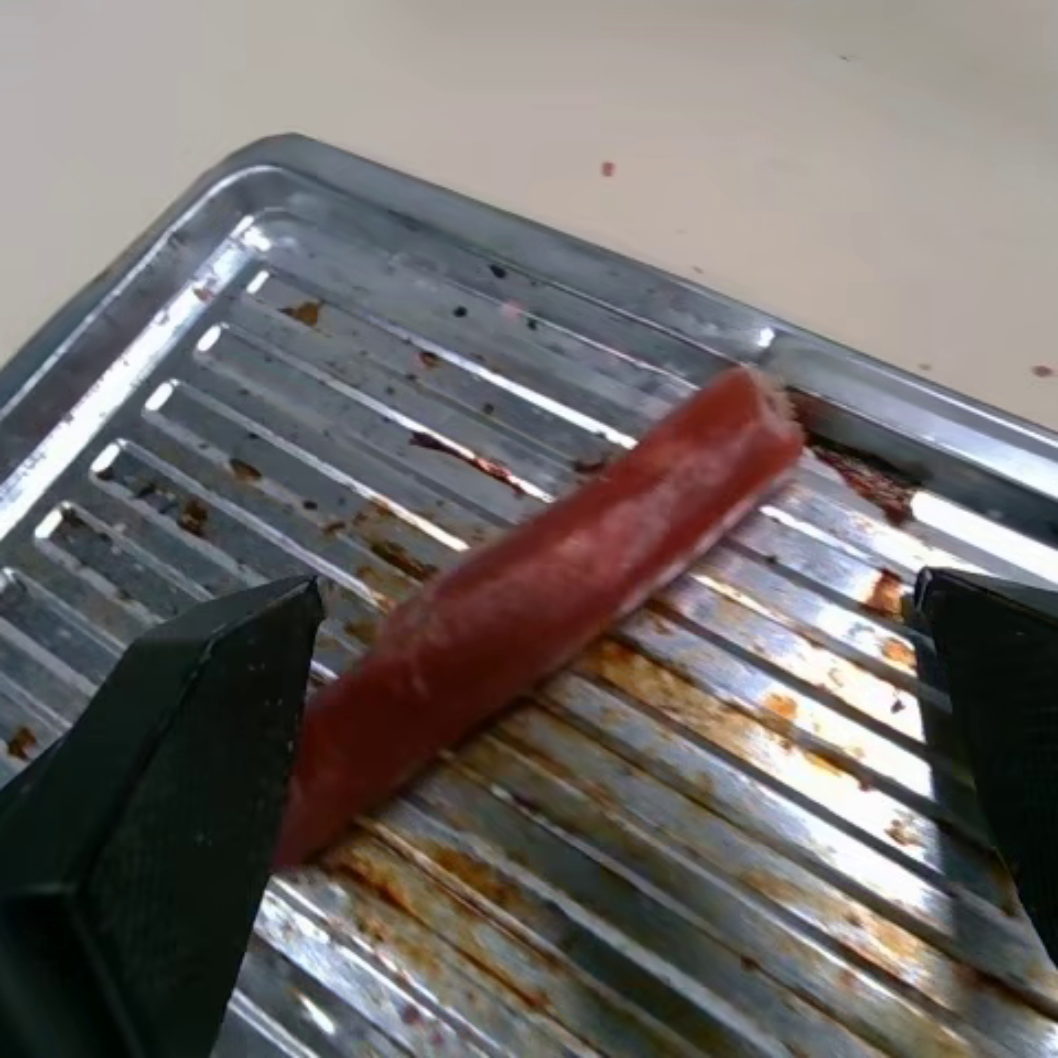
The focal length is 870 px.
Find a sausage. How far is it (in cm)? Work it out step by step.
Pixel: (536, 583)
Edges: (472, 554), (559, 668)
Span in pixels = √((559 - 472)² + (668 - 554)²) = 143 px
Actual span ≈ 1.8 cm
Depth = focal length · actual span / span in pixels = 870 · 1.8 / 143 = 11.0 cm
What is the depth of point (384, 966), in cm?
10.3
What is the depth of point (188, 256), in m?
0.149
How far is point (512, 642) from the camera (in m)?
0.104
